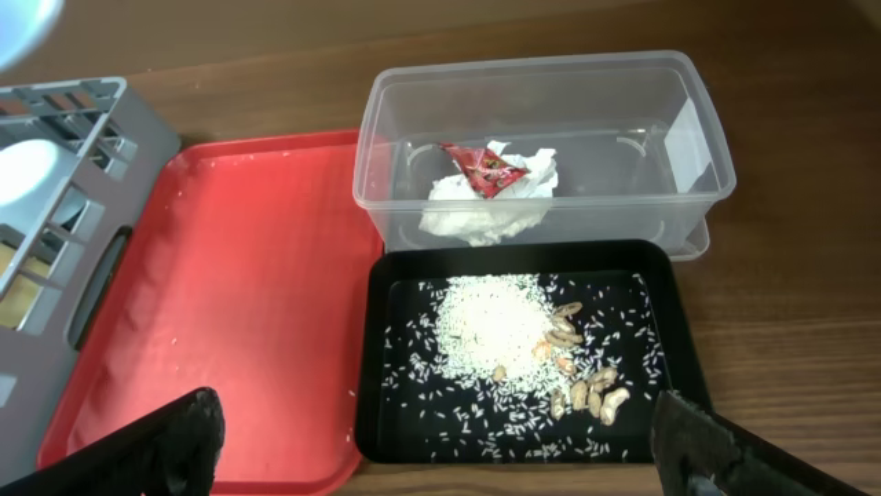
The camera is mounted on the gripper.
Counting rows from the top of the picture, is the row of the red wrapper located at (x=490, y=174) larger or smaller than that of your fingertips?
Smaller.
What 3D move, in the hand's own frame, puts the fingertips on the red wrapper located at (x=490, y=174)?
2.0 inches to the right, 1.9 inches down and 14.4 inches forward.
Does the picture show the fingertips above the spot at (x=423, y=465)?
Yep.
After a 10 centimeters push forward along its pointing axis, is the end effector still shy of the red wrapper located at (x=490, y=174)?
Yep.
